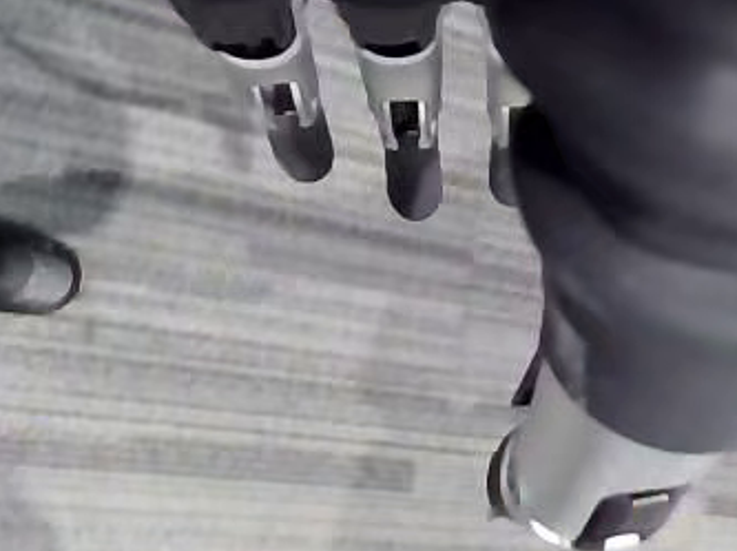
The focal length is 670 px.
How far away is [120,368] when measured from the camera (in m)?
0.575

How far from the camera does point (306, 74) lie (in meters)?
0.153

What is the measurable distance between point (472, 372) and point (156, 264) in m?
0.291

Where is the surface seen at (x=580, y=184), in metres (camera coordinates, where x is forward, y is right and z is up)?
(0.064, 0.021, 0.009)

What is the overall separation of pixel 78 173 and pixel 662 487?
21.59 inches

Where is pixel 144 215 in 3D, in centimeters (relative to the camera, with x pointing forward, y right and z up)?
(58.4, -17.6, 4.7)

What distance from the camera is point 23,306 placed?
56.5 centimetres

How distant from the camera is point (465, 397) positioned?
631 mm

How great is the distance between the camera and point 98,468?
56.9 centimetres

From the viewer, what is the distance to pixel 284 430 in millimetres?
597

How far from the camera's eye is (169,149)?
59.0cm

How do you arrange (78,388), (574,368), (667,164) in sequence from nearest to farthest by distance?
(667,164) < (574,368) < (78,388)

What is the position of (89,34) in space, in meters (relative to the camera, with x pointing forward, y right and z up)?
(0.583, -0.214, 0.189)

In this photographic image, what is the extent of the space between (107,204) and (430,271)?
0.270 m

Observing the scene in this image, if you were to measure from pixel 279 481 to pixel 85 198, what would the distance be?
0.912ft

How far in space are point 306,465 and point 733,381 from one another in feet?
1.819

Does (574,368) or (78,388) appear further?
(78,388)

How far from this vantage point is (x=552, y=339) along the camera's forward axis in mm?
83

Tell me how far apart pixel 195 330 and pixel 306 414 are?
11.6 centimetres

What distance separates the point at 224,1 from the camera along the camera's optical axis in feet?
0.324

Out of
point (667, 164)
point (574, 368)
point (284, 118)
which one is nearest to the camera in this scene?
point (667, 164)

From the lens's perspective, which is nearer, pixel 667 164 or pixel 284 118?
pixel 667 164

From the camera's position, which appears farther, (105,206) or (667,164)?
(105,206)
